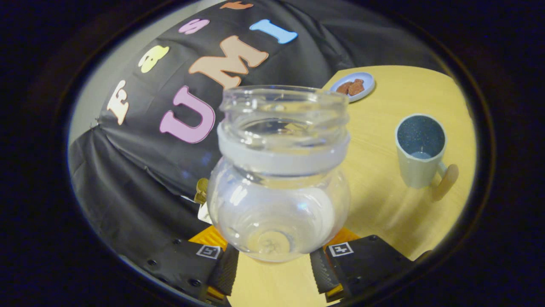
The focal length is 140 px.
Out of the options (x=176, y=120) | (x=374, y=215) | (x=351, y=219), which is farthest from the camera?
(x=176, y=120)

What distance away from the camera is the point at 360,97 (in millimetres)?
352

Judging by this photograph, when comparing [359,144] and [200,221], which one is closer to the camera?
[359,144]

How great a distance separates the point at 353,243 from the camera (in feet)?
0.21

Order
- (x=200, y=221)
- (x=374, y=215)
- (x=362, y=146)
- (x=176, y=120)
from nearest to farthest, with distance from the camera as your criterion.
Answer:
(x=374, y=215) < (x=362, y=146) < (x=176, y=120) < (x=200, y=221)

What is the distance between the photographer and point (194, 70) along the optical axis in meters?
0.49

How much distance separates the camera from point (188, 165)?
0.71 metres

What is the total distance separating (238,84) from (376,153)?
0.68m

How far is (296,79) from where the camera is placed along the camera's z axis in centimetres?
64.2

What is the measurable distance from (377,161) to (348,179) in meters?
0.08

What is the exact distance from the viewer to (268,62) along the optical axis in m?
0.57

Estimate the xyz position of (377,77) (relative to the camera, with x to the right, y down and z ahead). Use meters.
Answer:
(0.402, -0.371, 0.341)

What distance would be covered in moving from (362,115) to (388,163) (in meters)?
0.20

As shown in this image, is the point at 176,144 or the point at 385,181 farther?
the point at 176,144

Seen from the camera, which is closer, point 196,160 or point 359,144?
point 359,144

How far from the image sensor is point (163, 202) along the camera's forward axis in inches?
23.04

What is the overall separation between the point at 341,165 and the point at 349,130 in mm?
127

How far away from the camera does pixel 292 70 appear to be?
2.015 feet

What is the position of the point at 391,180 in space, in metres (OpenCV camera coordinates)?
(0.221, 0.047, 0.195)

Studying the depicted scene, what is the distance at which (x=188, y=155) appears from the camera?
2.265 ft

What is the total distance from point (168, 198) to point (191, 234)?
0.28 m

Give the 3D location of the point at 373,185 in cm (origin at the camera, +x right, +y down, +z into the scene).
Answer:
(19.3, 5.9, 22.2)

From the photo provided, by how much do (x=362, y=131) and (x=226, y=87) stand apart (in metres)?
0.65
